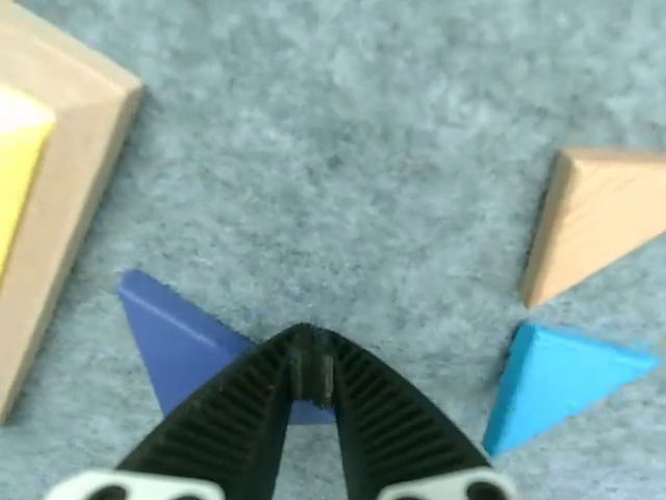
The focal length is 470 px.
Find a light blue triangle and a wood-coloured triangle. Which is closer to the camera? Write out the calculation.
Light blue triangle: at (560, 372), depth: about 10.9 cm
Wood-coloured triangle: at (605, 208), depth: about 8.7 cm
Comparison: 8.7 < 10.9
Closer to the camera: wood-coloured triangle
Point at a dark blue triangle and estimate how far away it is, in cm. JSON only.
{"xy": [185, 346], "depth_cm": 11.1}
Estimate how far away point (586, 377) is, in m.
0.11
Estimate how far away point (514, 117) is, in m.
0.09
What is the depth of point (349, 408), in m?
0.10
